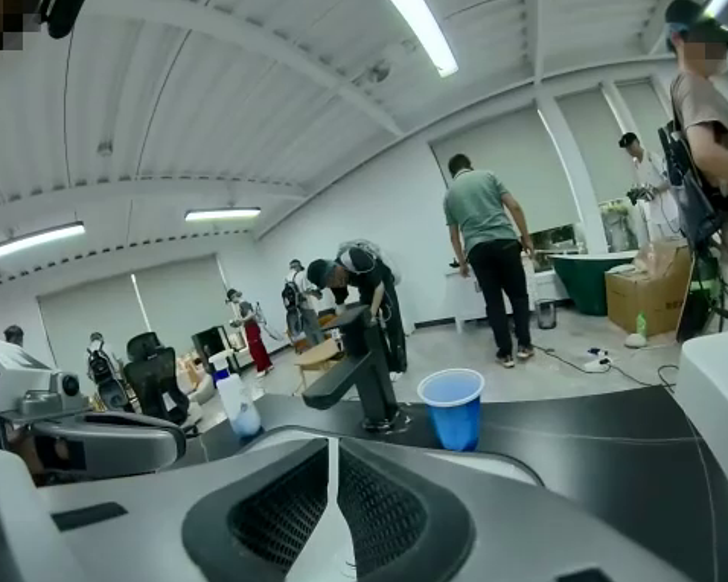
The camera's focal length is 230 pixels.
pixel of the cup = (456, 407)
